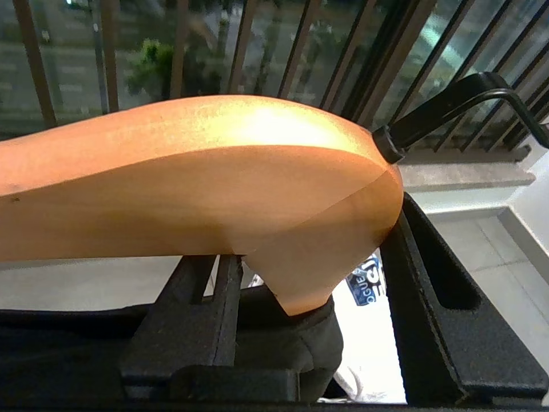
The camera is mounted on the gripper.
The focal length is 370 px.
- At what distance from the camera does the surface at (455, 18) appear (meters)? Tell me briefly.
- The depth of the surface at (455, 18) is 0.903 m.
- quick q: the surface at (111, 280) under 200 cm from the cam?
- yep
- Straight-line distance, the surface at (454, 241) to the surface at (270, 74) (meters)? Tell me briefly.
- The surface at (270, 74) lies at a distance from the surface at (454, 241) of about 1.083 m.
